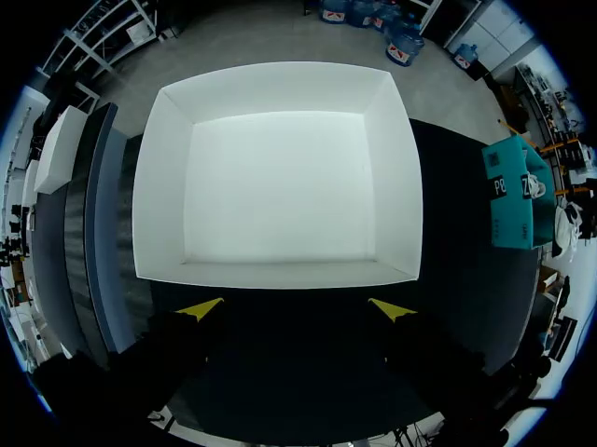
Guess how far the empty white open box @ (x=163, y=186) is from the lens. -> 0.271 m.
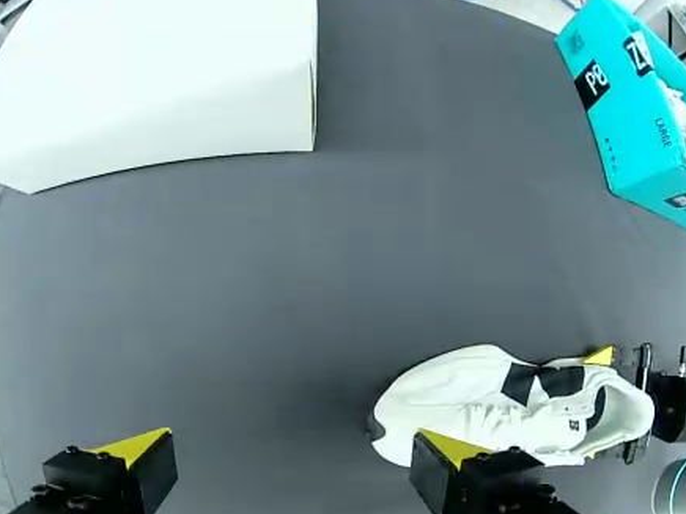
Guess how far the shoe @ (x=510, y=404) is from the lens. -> 0.223 m.
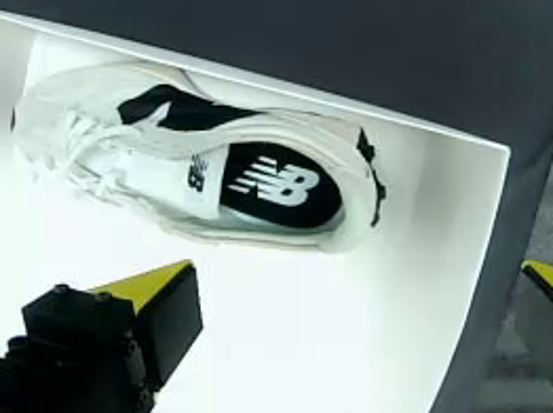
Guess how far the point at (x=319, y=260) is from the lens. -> 0.370 m.
